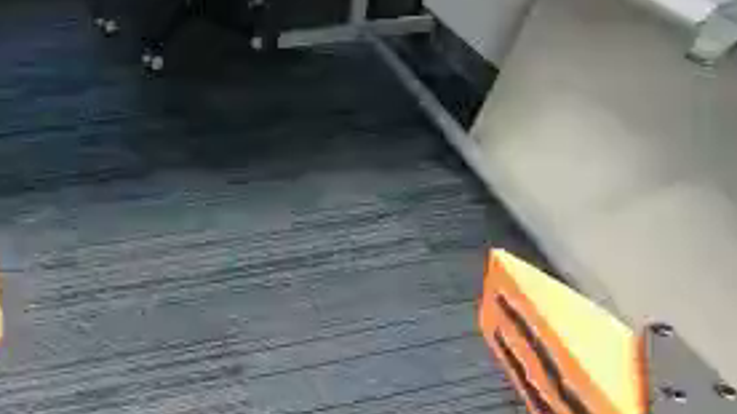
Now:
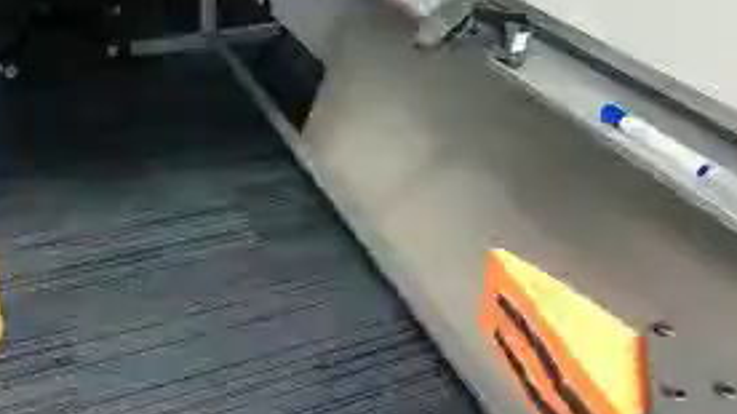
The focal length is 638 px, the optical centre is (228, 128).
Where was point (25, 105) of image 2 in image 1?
[174, 97]
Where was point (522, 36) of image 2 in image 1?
out of view
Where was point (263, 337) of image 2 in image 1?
[443, 363]
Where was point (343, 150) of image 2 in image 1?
[524, 159]
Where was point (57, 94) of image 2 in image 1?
[204, 87]
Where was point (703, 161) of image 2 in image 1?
out of view
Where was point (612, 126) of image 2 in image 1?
out of view
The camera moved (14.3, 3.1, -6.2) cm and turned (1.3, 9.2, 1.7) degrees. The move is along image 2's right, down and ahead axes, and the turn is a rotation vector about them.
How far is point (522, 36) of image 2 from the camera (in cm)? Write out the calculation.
In image 1: out of view, so can't triangulate
Depth by eye ≈ 80.0 cm
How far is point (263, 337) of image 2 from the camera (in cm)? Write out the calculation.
In image 1: (443, 363)
Lens distortion: small
Without the rotation = (443, 363) rotated by (-1.3, -9.2, -1.7) degrees = (342, 365)
Shift in x = 342 - 263 = 79 px
Pixels from centre = 342 - 228 = 114 px
Depth = (focal length × move right - pixels from centre × move ahead) / shift = (638 × 14.3 - 114 × (-6.2)) / 79 = (9123.4 - (-706.8)) / 79 = 9830.2 / 79 = 124.4 cm
